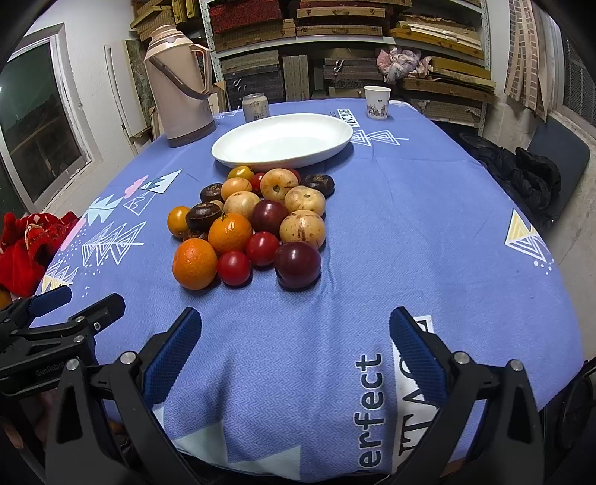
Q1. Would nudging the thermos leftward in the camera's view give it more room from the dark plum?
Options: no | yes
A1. yes

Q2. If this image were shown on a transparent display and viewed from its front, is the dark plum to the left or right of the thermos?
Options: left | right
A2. right

